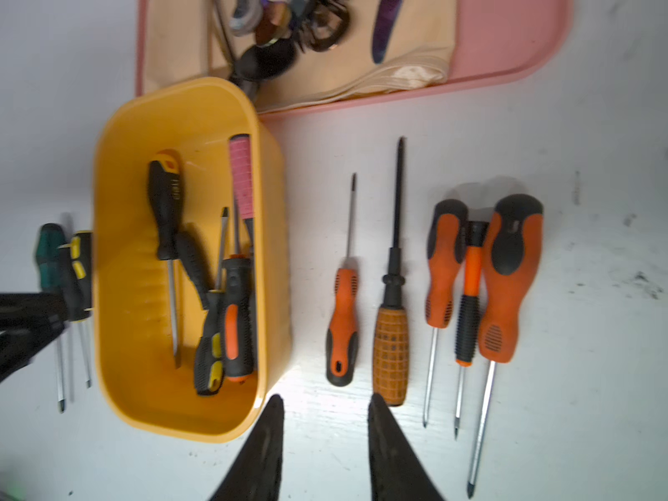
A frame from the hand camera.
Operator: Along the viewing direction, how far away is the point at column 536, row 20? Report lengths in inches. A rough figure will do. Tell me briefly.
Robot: About 8 in from the camera.
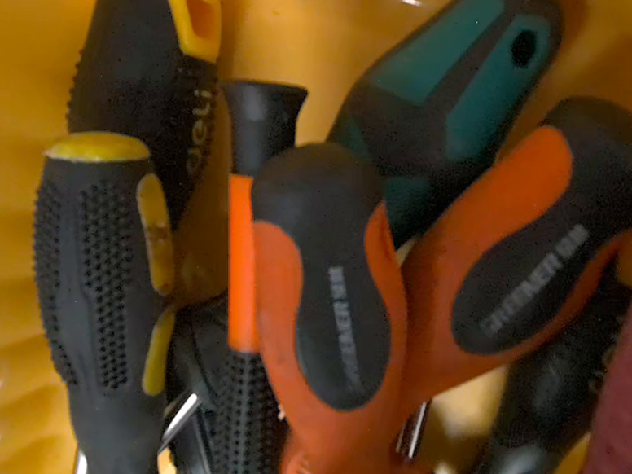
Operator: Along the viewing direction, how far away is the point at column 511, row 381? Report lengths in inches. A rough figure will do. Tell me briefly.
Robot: About 5 in from the camera.
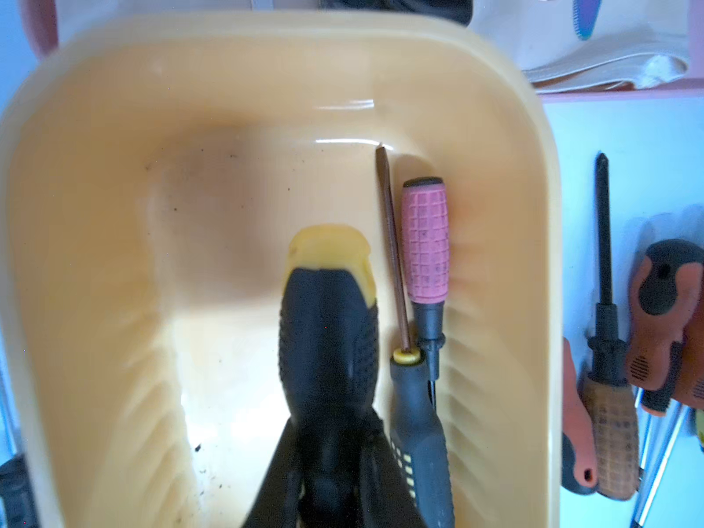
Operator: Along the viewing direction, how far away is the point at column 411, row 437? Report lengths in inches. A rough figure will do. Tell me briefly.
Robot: About 6 in from the camera.
